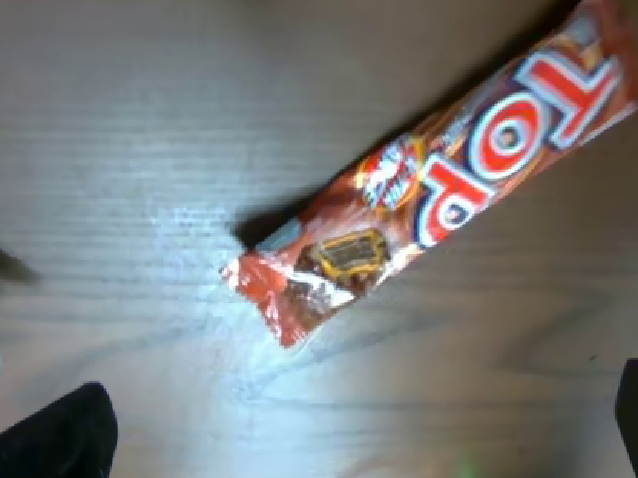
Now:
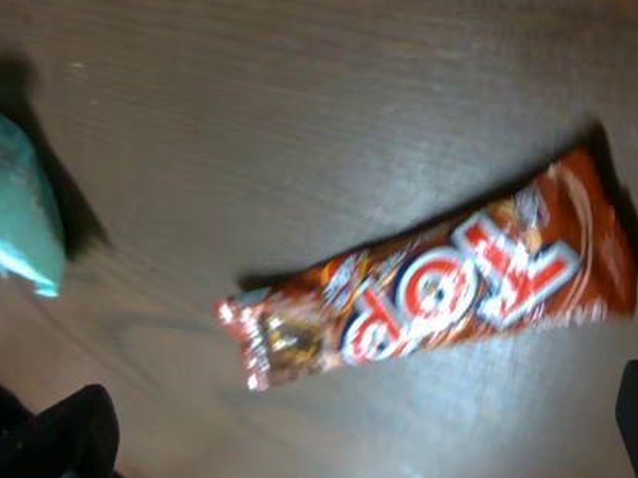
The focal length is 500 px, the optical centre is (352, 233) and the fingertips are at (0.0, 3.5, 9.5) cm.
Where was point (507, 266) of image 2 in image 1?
[571, 88]
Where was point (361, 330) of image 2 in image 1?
[435, 208]
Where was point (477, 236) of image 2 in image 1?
[545, 70]
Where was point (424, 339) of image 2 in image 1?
[504, 186]
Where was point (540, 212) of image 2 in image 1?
[591, 32]
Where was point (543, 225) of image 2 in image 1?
[596, 43]
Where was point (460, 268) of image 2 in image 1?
[534, 105]
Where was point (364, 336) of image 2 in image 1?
[440, 213]
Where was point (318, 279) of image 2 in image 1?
[352, 186]
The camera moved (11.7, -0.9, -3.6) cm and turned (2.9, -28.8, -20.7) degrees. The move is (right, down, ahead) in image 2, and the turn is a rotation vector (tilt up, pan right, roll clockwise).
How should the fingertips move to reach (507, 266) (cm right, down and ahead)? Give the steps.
Same point in image 1: (571, 88)
Lens distortion: small
Corrected for the turn = (571, 88) rotated by (-2.9, 28.8, 20.7) degrees = (1055, 238)
Shift in x = 1055 - 507 = 548 px
Pixels from centre = 1055 - 352 = 703 px
Depth = (focal length * move right - pixels from centre * move ahead) / shift = (500 * 11.7 - 703 * (-3.6)) / 548 = (5850 - (-2530.8)) / 548 = 8380.8 / 548 = 15.3 cm
Right of the camera = (x - centre x) * depth / focal length = (507 - 352) * 15.3 / 500 = 4.7 cm
Down from the camera = (y - centre y) * depth / focal length = (266 - 233) * 15.3 / 500 = 1.0 cm
Offset = (right, down, depth) - fingertips = (4.7, 1.0, 15.3) - (0.0, 3.5, 9.5) = (4.7, -2.5, 5.8) cm
Between the fingers? no
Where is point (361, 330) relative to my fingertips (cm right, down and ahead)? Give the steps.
Same point in image 1: (435, 208)
Lens distortion: small
Corrected for the turn = (435, 208) rotated by (-2.9, 28.8, 20.7) degrees = (739, 323)
Shift in x = 739 - 361 = 378 px
Pixels from centre = 739 - 352 = 387 px
Depth = (focal length * move right - pixels from centre * move ahead) / shift = (500 * 11.7 - 387 * (-3.6)) / 378 = (5850 - (-1393.2)) / 378 = 7243.2 / 378 = 19.2 cm
Right of the camera = (x - centre x) * depth / focal length = (361 - 352) * 19.2 / 500 = 0.3 cm
Down from the camera = (y - centre y) * depth / focal length = (330 - 233) * 19.2 / 500 = 3.7 cm
Offset = (right, down, depth) - fingertips = (0.3, 3.7, 19.2) - (0.0, 3.5, 9.5) = (0.3, 0.2, 9.7) cm
Between the fingers? no
